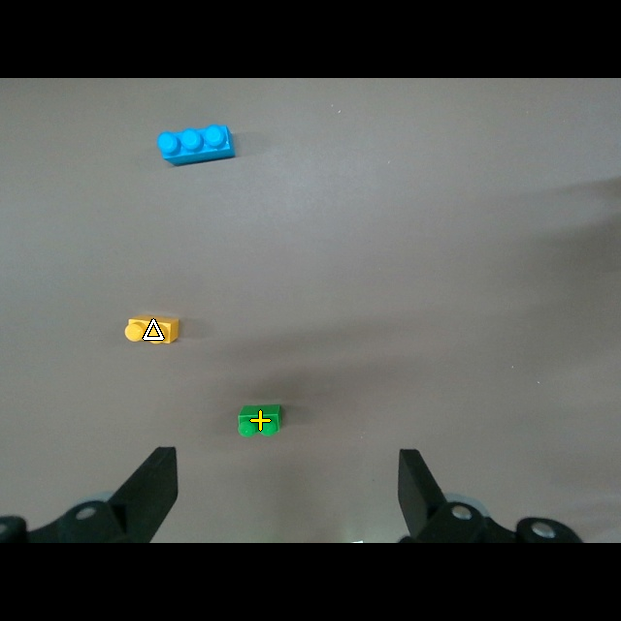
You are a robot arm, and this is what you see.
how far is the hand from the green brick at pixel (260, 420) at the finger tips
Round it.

44 centimetres.

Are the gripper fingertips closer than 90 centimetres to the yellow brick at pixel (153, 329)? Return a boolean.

True

